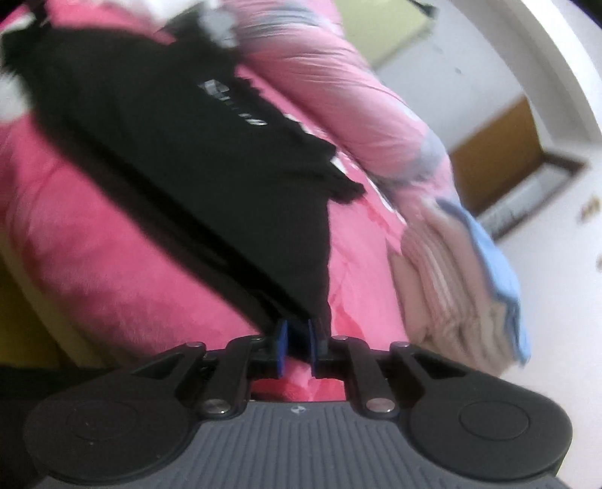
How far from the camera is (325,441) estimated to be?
0.149ft

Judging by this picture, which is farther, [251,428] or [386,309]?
[386,309]

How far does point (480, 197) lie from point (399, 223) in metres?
2.139

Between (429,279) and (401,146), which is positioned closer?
(429,279)

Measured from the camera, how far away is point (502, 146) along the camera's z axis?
1.911 metres

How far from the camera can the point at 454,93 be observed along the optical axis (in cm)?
202.1

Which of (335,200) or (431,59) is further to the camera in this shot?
(431,59)

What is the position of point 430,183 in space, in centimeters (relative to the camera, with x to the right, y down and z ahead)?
(44.4, -24.5, 86.5)

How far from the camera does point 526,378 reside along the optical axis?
0.830 meters

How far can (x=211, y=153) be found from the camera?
245 millimetres

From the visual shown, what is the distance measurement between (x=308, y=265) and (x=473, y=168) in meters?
2.546

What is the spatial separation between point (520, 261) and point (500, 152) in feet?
3.902

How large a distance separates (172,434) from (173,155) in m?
0.207

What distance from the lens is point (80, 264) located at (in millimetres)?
119

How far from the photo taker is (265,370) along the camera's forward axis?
3.42 inches

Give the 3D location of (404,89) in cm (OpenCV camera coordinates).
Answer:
(97.0, -153.0, 215.4)

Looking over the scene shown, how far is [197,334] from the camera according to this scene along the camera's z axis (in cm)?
14.2

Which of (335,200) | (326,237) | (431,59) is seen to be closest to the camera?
(326,237)

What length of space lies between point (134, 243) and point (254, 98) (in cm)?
44.0

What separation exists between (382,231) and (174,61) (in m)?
0.520

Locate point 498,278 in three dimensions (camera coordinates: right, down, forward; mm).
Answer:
(250, 29, 291)

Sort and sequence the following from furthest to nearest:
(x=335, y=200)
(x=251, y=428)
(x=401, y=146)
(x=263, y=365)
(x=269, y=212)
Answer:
1. (x=401, y=146)
2. (x=335, y=200)
3. (x=269, y=212)
4. (x=263, y=365)
5. (x=251, y=428)

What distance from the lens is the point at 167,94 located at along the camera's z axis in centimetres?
25.1
